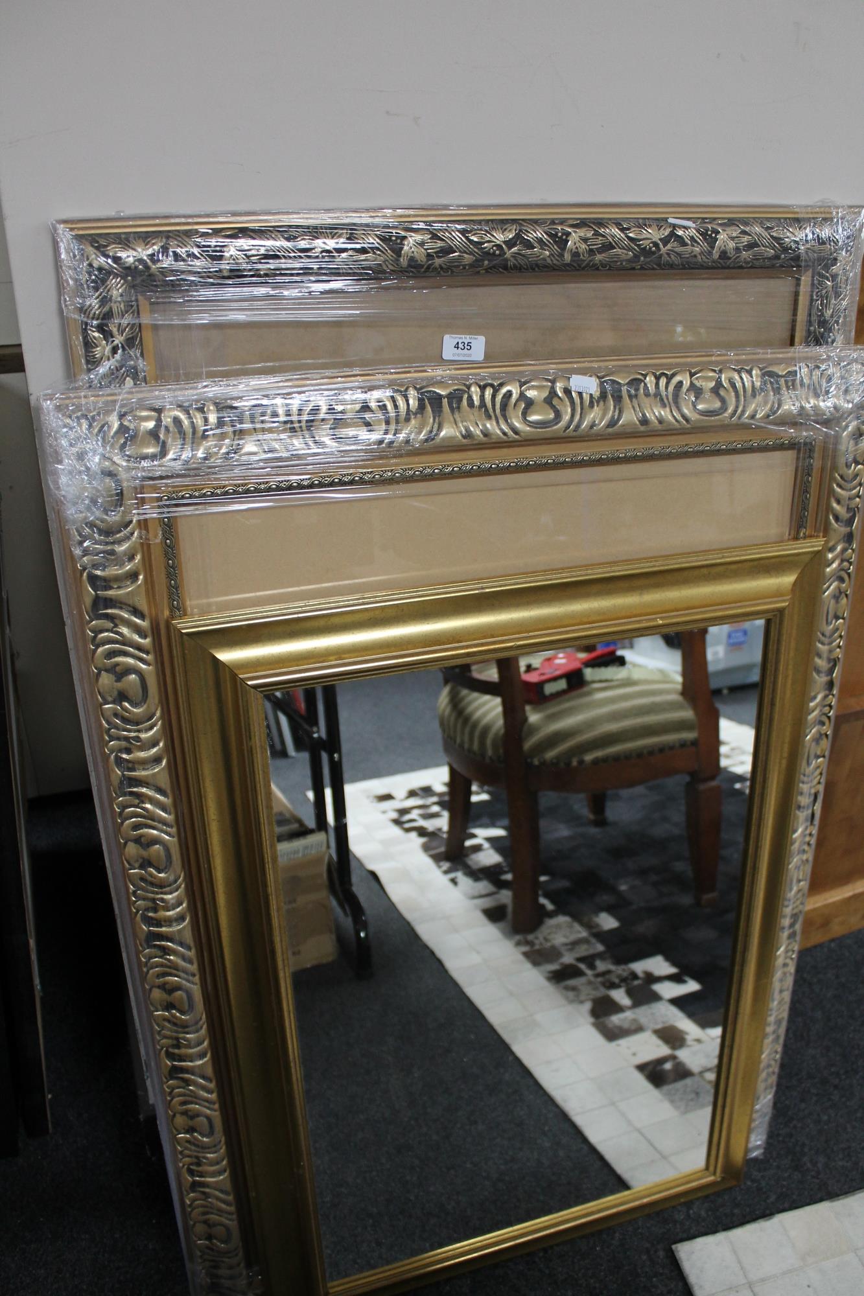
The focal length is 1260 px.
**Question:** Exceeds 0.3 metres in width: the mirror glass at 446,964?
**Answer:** Yes.

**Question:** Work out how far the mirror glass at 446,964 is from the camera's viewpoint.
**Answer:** The mirror glass at 446,964 appears at a camera distance of 1.59 metres.

